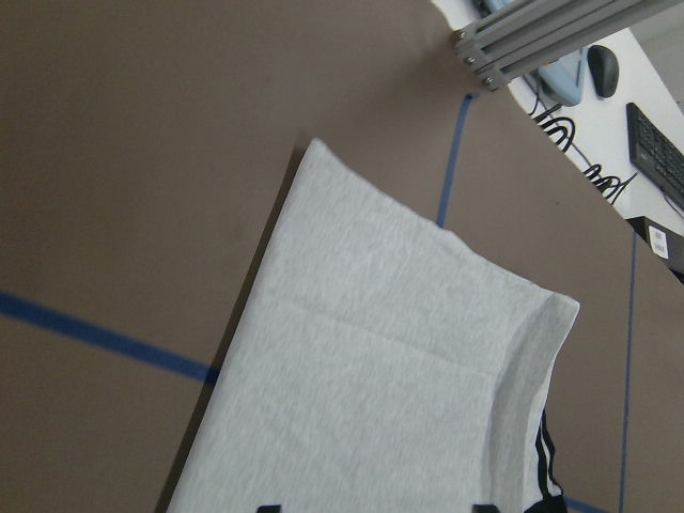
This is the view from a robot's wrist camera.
Tell me the distance between pixel (179, 115) and pixel (579, 451). In millimetres, please. Use a full sentence.
Answer: Pixel (179, 115) and pixel (579, 451) are 541 millimetres apart.
What's farther from the viewpoint: pixel (179, 115) or pixel (485, 484)? Use a full sentence.
Answer: Looking at pixel (179, 115) and pixel (485, 484), the one further back is pixel (485, 484).
What's the camera's distance to pixel (579, 451) (millimetres)? Use a full sentence.
Answer: The range from the camera to pixel (579, 451) is 559 millimetres.
Compared with pixel (480, 460), is pixel (167, 441) closer to the camera? Write 1 for yes and 0 for no.
Answer: 1
